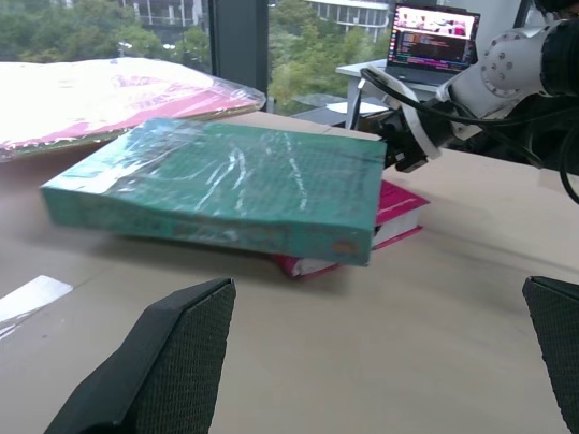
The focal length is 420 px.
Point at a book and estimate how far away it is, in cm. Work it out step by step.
Location: (251, 188)
Endpoints: (73, 166), (376, 204)
Size in the image = sqrt((376 - 73)^2 + (204 - 166)^2) = 305 px
True size: about 24.8 cm
Distance = focal length * true size / size in the image = 420 * 24.8 / 305 = 34.2 cm
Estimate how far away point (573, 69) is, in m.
0.30
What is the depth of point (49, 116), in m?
0.44
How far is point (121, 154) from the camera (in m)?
0.37
